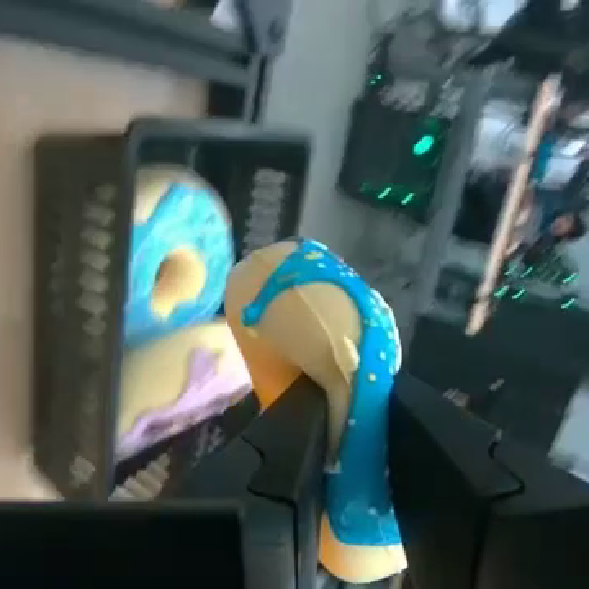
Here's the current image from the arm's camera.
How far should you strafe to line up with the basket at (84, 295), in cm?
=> Best guess: 8.2 cm to the left.
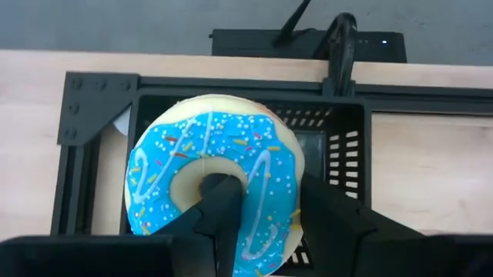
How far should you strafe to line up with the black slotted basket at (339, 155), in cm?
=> Best guess: 5.8 cm to the right.
